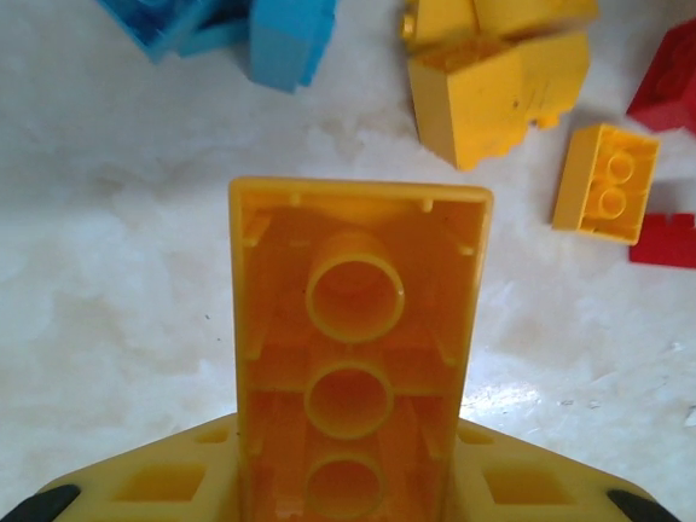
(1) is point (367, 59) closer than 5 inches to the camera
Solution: no
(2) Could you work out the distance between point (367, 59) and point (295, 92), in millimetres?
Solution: 35 millimetres
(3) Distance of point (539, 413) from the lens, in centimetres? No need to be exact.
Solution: 24 centimetres
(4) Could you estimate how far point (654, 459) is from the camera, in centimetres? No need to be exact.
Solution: 26 centimetres
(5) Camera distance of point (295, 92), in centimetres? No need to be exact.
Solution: 20 centimetres
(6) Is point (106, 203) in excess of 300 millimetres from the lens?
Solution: no
